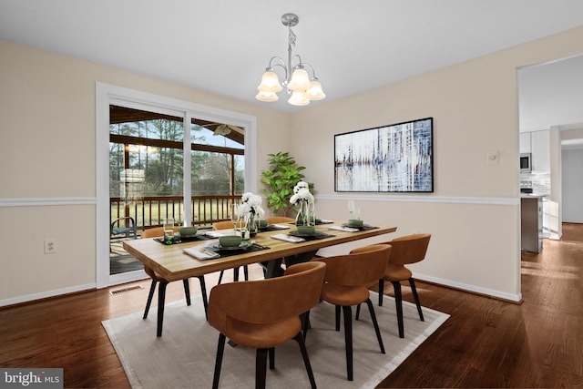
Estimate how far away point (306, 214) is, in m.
2.605
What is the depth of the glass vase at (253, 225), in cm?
225.8
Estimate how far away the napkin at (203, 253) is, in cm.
160.8
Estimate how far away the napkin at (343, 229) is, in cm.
252.5
